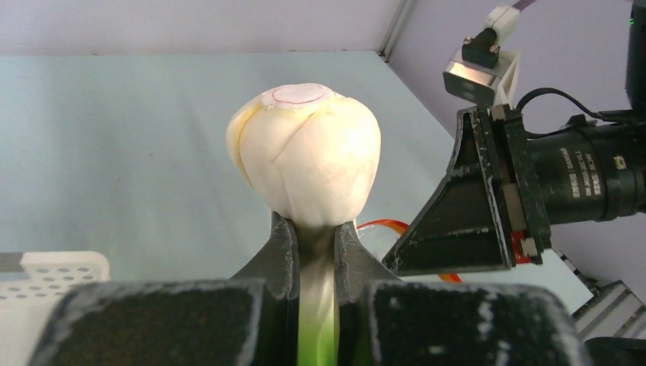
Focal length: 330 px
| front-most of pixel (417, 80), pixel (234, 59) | pixel (234, 59) |
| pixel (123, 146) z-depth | 18.2in |
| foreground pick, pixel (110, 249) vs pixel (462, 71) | pixel (462, 71) |
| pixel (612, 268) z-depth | 22.8in |
